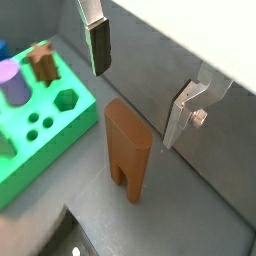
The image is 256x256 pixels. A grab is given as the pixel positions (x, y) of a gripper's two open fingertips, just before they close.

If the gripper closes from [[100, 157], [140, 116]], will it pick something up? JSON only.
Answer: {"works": true}

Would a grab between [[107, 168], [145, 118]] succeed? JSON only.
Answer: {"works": true}

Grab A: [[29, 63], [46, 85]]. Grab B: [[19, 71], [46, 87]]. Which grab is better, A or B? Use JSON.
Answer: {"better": "A", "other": "slips"}

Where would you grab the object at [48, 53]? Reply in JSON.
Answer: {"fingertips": [[27, 73], [59, 57]]}

